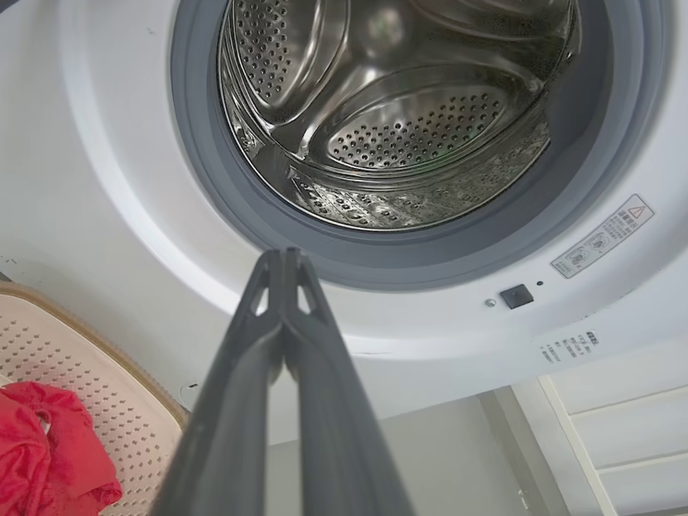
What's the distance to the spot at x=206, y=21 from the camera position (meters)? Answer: 0.27 meters.
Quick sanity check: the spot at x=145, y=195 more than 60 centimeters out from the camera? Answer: No.
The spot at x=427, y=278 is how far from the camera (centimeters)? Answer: 39 centimeters.
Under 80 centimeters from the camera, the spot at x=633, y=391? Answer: No.
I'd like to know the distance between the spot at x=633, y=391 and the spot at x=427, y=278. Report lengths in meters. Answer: 1.85 meters.
